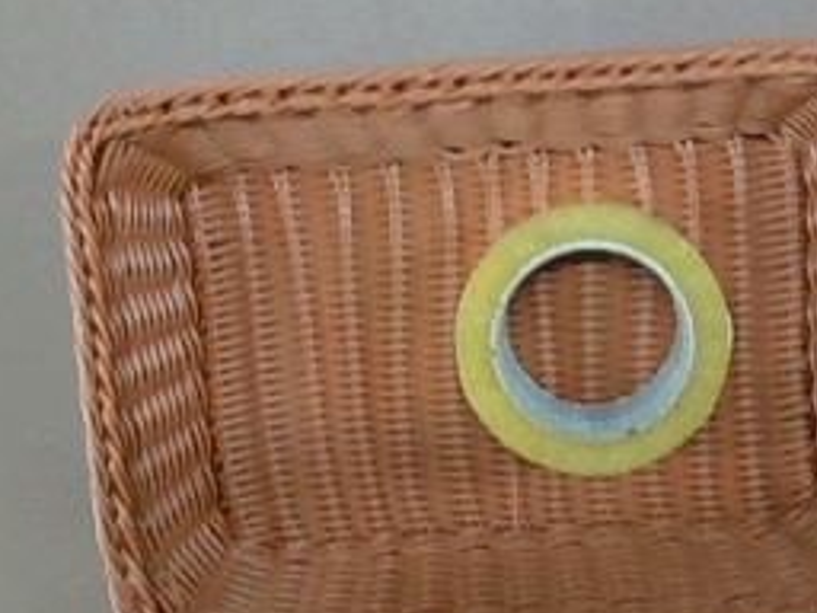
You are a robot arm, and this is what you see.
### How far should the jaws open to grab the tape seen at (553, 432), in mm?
Roughly 110 millimetres.

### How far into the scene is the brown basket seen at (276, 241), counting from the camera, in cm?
Looks like 55.2 centimetres.

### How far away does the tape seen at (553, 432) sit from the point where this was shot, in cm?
It's 50.4 centimetres away.

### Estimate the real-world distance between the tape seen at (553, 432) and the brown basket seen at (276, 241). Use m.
Roughly 0.152 metres.

